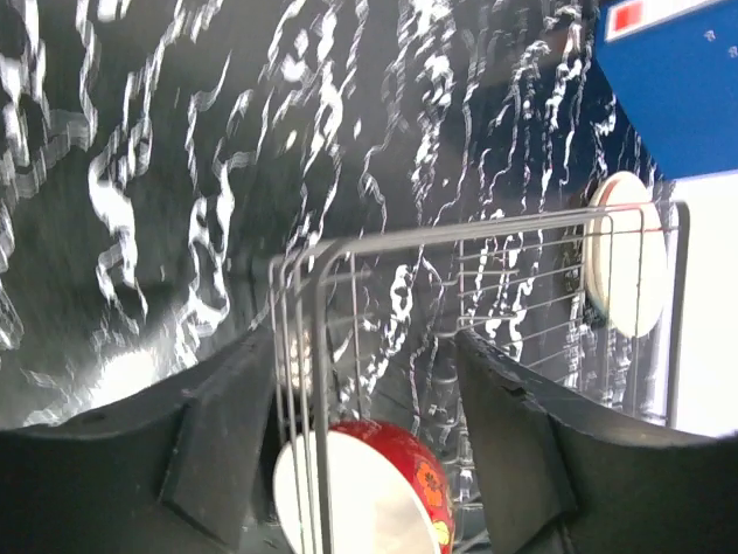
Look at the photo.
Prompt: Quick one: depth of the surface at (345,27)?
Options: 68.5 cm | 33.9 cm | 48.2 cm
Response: 33.9 cm

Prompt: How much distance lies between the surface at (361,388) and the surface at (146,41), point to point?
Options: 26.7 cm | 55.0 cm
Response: 26.7 cm

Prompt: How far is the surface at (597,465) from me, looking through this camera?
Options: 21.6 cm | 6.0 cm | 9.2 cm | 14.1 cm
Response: 6.0 cm

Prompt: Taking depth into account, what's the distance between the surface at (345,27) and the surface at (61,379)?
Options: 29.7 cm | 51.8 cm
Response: 29.7 cm

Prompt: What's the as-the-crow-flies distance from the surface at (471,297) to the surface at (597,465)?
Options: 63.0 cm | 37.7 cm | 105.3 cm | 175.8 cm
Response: 37.7 cm

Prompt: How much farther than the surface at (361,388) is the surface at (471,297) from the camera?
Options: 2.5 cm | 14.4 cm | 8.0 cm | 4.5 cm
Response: 8.0 cm

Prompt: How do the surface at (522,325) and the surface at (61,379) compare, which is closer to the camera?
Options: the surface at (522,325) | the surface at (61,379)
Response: the surface at (61,379)

